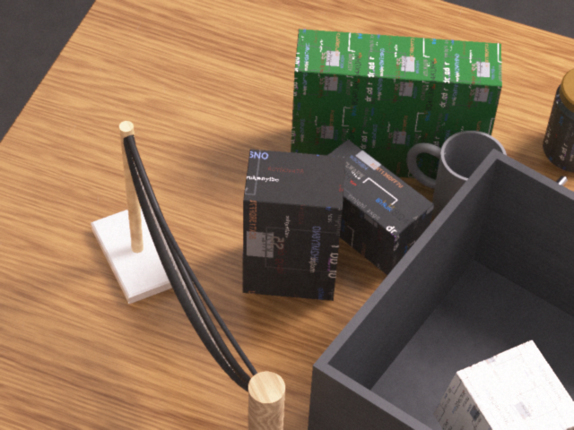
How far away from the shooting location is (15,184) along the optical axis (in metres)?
1.567

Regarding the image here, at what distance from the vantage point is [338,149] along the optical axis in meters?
1.516

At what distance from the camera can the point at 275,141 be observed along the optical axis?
1613 mm

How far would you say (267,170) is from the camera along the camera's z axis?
1388mm

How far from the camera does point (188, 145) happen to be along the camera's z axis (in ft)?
5.269

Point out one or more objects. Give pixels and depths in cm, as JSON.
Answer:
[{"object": "box", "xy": [291, 224], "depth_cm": 138.9}]

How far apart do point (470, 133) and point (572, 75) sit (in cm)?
13.1

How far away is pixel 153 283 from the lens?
1.477 metres

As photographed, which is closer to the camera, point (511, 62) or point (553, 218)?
point (553, 218)

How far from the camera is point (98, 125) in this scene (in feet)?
5.313

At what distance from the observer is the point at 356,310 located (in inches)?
58.34

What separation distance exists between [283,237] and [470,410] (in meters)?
0.253

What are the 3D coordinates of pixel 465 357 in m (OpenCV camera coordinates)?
(0.177, 0.142, 1.448)

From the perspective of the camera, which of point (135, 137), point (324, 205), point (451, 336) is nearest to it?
point (324, 205)

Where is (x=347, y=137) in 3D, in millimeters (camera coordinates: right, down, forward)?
(64, -82, 1540)

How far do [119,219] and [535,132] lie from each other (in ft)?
1.558

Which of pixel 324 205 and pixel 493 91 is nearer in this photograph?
pixel 324 205

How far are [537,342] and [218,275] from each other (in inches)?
13.00
